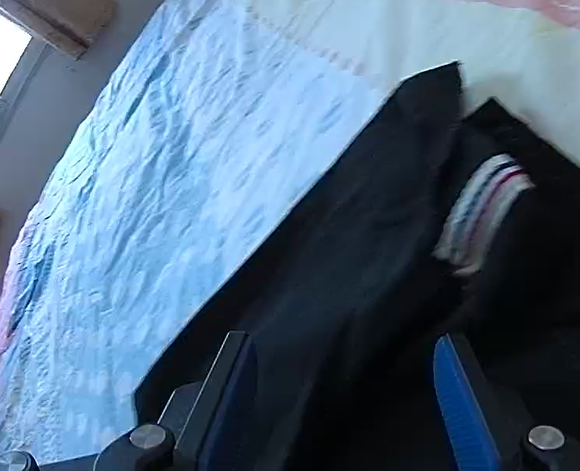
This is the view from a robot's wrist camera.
Question: Which sits in front relative to the camera, point (136,124) or point (566,175)? Tell me briefly.
Answer: Going with point (566,175).

Question: Which is the more faraway one, point (123,80) or point (422,56)? Tell me briefly.
Answer: It would be point (123,80).

Question: How far is point (59,48) from where the picture was taken? Tell me briefly.
Answer: Roughly 74.2 in from the viewpoint.

Question: If I'm looking through this camera, how far away is point (39,292)? Tell me briefly.
Answer: Around 35.0 in.

